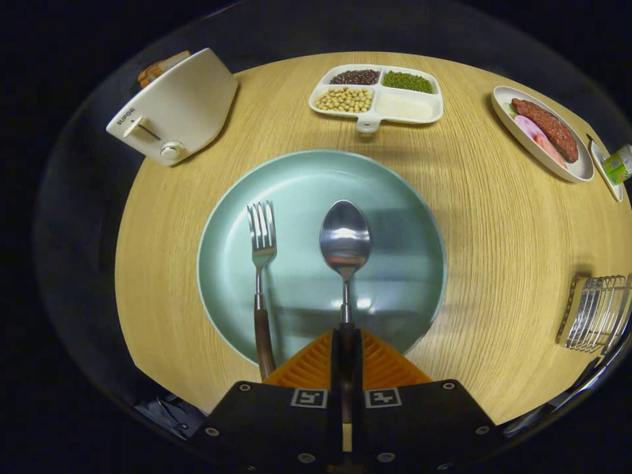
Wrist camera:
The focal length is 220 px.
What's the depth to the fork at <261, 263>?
Around 18.6 centimeters.

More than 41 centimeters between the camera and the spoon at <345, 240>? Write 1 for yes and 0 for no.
0

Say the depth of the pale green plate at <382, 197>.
Around 17.3 centimeters.

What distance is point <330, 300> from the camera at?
Around 17.0 centimeters.

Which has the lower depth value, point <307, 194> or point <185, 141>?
Point <307, 194>.

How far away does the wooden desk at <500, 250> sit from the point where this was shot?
Around 14.3 centimeters.

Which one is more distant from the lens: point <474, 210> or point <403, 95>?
Point <403, 95>.

